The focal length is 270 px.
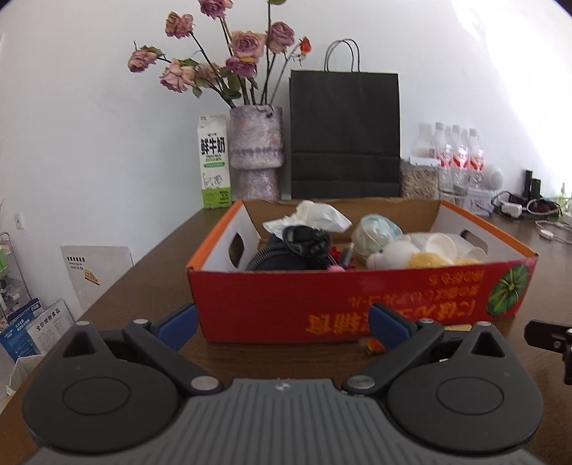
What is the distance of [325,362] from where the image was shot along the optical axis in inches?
7.45

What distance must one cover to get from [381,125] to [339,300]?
0.494 meters

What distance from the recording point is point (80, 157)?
72.2 cm

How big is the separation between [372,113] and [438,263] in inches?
17.83

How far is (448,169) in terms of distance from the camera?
1.854 feet

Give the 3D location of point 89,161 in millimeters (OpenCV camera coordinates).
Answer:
(-681, -272, 726)

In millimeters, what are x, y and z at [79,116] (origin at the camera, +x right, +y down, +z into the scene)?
(-728, -437, 666)

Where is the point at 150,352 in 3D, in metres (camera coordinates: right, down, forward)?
(-0.041, 0.035, 0.069)

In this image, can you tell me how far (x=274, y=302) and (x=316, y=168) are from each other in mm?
455

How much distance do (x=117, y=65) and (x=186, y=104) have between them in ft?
1.069

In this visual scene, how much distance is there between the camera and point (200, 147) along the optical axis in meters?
0.597

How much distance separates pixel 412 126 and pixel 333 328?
25.76 inches

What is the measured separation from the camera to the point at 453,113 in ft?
1.950

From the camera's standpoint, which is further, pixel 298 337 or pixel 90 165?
pixel 90 165

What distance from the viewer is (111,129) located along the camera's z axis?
685 millimetres

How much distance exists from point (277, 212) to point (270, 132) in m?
0.261

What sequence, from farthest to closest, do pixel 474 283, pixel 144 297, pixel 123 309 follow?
pixel 144 297, pixel 123 309, pixel 474 283

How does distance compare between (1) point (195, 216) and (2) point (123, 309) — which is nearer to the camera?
(2) point (123, 309)

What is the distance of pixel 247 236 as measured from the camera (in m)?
0.360

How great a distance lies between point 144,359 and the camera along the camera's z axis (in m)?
0.071

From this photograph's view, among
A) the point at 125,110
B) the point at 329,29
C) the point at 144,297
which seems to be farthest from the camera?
the point at 125,110

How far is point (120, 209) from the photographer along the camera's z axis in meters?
0.783
